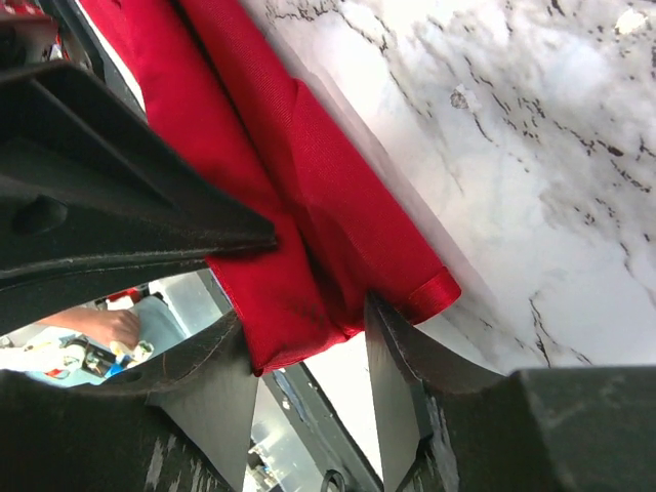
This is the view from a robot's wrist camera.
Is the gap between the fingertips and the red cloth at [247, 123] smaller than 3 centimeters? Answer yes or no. No
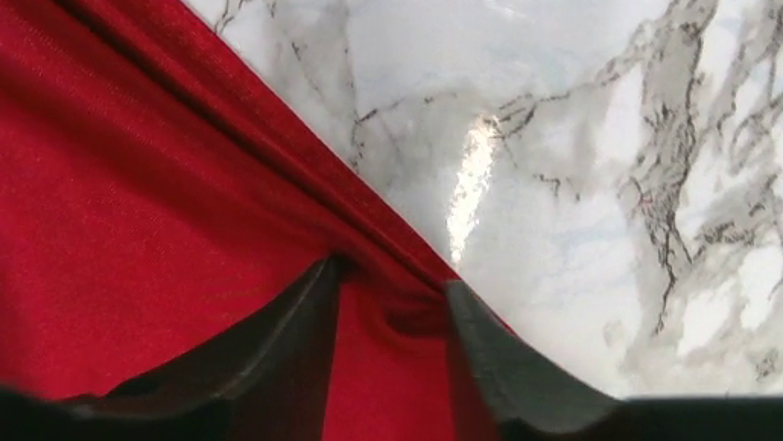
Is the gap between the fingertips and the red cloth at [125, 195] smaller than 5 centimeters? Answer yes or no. No
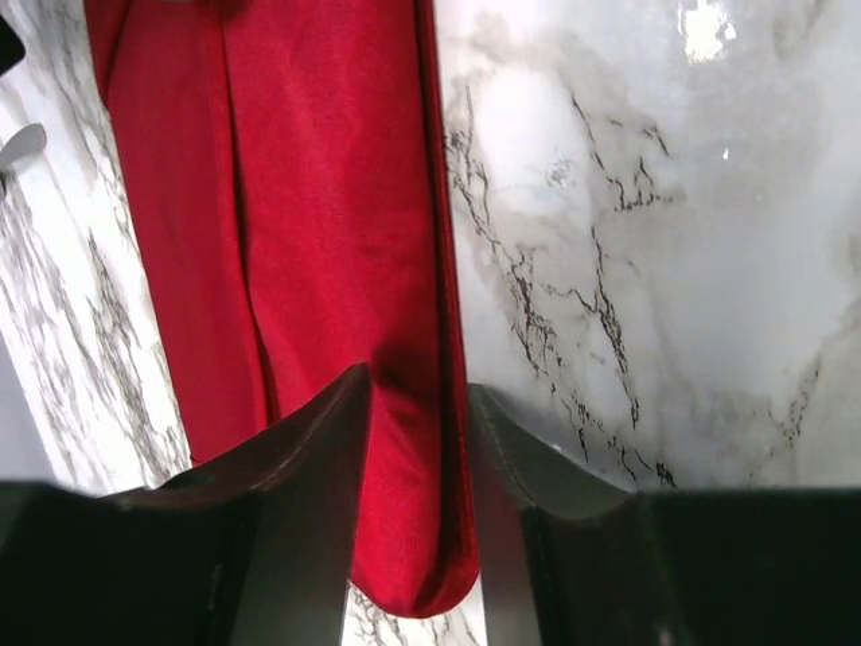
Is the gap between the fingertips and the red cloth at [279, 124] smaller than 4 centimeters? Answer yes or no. No
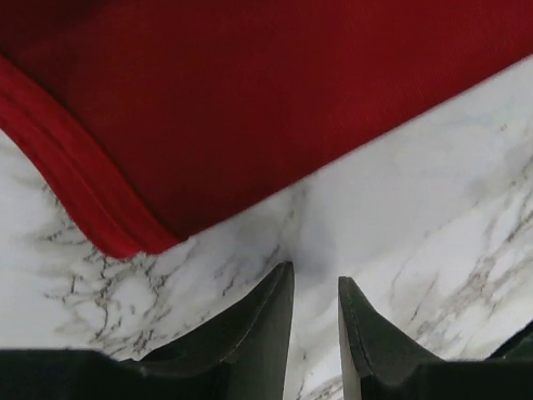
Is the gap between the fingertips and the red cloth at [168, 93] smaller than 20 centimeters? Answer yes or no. Yes
